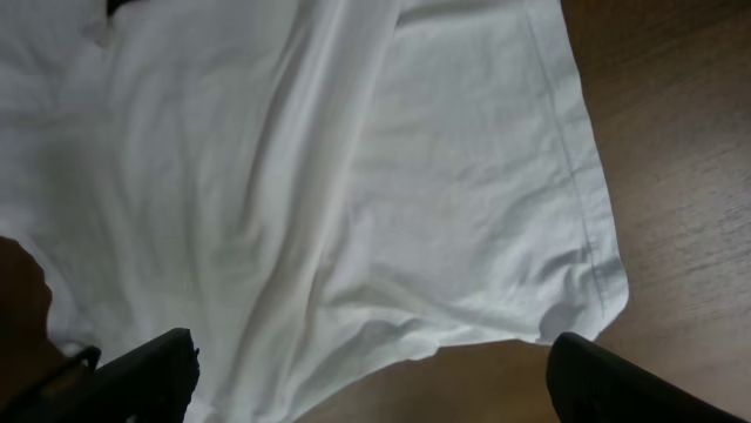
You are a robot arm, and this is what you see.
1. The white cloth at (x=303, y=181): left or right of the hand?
left
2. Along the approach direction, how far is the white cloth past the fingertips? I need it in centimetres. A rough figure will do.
24
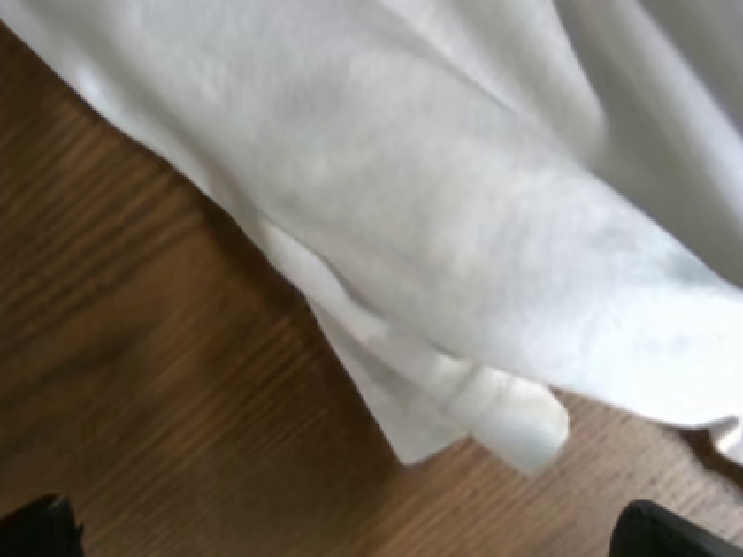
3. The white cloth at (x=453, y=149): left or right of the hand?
right
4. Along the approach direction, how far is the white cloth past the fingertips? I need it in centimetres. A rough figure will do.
2
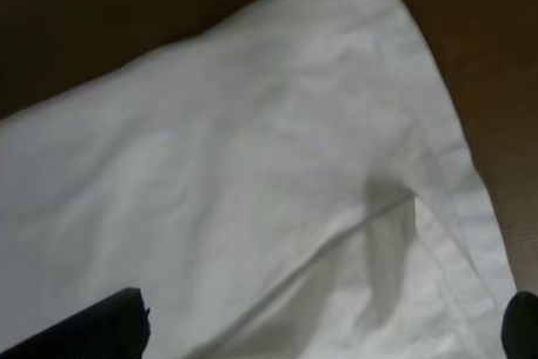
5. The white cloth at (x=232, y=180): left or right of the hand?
left
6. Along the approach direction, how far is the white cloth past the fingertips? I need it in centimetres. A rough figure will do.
14
